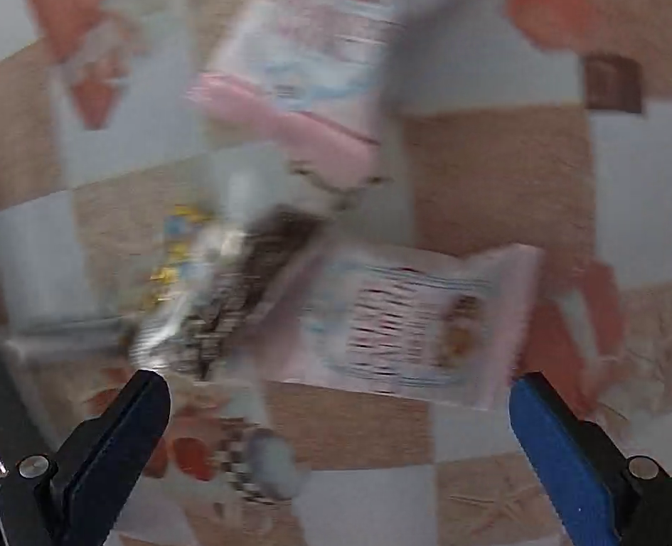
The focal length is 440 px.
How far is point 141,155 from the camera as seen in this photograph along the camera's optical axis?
5.82 inches

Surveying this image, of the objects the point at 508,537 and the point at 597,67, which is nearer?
the point at 597,67

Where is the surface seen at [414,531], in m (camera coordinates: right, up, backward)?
(0.041, -0.137, -0.200)

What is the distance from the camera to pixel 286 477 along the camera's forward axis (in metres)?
0.20

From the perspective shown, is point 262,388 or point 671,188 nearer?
point 671,188

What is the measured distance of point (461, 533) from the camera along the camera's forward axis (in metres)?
0.20

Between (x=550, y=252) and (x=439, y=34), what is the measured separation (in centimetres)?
8.4

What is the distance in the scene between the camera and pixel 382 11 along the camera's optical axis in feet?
0.37

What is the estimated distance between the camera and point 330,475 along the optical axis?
191 millimetres

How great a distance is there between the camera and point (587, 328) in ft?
0.49

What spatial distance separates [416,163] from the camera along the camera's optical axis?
13.8 centimetres

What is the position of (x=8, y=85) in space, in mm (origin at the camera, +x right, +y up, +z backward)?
(-147, 81, -142)

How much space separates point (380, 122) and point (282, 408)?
0.12 m

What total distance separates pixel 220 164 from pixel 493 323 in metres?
0.11

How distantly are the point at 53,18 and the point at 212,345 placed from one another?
0.15 m

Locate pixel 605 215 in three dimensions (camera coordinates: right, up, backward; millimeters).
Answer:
(96, 20, -135)

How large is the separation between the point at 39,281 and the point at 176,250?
0.08 metres

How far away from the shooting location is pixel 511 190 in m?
0.14

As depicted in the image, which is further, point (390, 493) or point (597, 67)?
point (390, 493)

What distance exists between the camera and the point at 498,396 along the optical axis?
153 mm

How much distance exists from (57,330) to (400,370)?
157 mm
